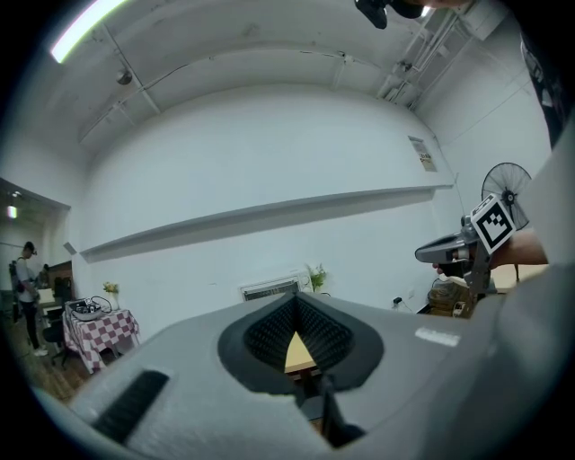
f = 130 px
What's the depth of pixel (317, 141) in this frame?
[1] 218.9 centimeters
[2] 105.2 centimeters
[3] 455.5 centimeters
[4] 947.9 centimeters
[2] 105.2 centimeters

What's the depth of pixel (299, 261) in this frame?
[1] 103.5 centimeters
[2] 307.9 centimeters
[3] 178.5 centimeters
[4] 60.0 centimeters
[1] 103.5 centimeters

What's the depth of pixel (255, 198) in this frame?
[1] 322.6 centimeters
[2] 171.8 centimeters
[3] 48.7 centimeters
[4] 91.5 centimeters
[4] 91.5 centimeters

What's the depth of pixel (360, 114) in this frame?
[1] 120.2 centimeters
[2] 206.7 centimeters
[1] 120.2 centimeters

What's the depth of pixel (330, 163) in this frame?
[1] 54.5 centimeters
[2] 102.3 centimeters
[2] 102.3 centimeters

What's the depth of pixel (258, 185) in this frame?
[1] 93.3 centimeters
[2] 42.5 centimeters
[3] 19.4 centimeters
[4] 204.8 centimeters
[1] 93.3 centimeters

